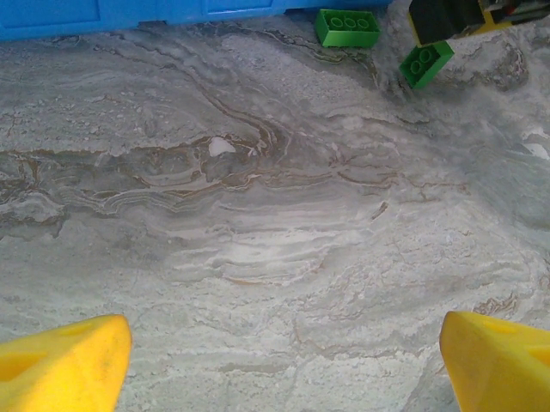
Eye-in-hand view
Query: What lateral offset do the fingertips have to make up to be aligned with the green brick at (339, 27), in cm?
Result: Looks like 5.7 cm to the right.
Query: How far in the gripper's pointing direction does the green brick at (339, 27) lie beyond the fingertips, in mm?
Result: Roughly 325 mm.
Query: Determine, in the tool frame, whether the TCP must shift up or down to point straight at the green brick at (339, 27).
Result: It's up in the gripper's frame.
